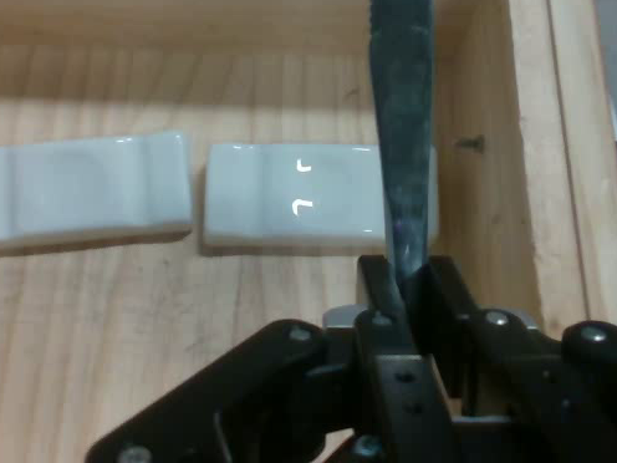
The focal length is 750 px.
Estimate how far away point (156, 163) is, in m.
0.332
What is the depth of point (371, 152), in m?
0.337
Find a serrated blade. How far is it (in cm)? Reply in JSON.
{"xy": [402, 42], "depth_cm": 17.5}
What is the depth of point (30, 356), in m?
0.319
